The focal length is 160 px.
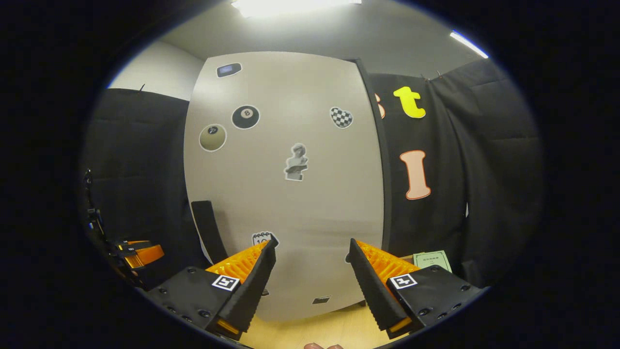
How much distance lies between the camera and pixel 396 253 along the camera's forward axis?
0.73 meters

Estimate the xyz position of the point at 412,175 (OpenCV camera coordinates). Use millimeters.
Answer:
(564, -18, 725)

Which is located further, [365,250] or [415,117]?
[415,117]

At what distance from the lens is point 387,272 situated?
80 mm

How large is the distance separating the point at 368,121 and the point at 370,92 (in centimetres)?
8.7

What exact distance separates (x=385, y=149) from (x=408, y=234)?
73.9cm

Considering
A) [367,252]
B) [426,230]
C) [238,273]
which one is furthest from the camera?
[426,230]

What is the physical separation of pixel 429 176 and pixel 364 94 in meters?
0.72

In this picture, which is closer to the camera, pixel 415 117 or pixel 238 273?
pixel 238 273

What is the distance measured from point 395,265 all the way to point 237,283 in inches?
4.34

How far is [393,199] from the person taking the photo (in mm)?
749

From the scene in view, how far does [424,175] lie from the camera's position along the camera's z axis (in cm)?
70.6

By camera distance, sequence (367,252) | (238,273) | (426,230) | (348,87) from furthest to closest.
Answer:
1. (426,230)
2. (348,87)
3. (367,252)
4. (238,273)

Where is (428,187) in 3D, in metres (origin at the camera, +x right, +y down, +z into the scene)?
(0.673, 0.060, 0.697)

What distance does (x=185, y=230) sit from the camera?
2.314ft

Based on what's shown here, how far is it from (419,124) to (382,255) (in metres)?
0.95

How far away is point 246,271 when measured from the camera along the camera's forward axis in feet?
0.28

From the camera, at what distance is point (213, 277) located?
6.1cm

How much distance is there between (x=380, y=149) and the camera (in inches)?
11.47

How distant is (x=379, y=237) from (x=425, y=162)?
0.69 m

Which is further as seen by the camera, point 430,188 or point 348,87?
point 430,188

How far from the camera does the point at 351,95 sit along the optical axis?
0.28 meters

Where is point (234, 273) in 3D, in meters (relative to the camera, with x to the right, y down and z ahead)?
(-0.054, 0.076, 0.079)
